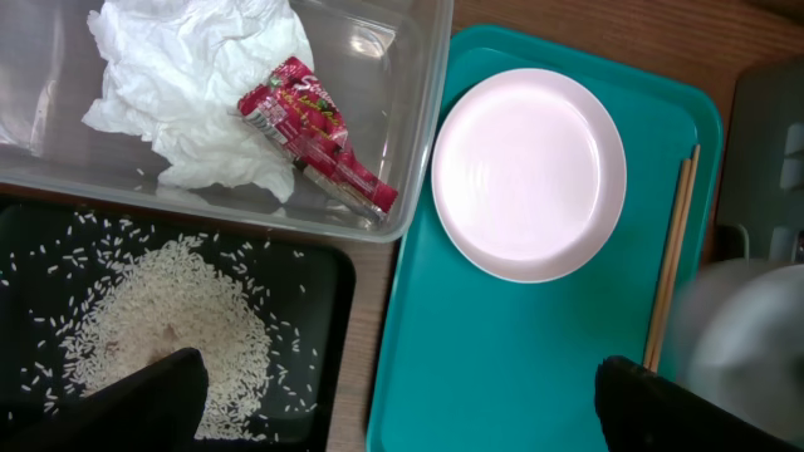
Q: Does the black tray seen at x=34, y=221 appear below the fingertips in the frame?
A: no
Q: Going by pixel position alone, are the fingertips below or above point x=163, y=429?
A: above
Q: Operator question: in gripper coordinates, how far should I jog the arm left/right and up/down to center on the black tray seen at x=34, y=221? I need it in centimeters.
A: left: 27.0 centimeters / down: 5.4 centimeters
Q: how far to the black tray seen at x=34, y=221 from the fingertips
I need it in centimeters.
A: 33.8 centimeters
